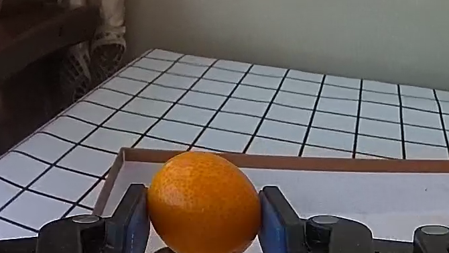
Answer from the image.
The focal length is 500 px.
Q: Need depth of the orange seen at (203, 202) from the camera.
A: Depth: 13 cm.
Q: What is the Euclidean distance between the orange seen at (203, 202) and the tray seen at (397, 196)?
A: About 25 cm.
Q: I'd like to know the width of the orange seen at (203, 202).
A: 3 cm or so.
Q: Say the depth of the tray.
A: The camera is 34 cm from the tray.
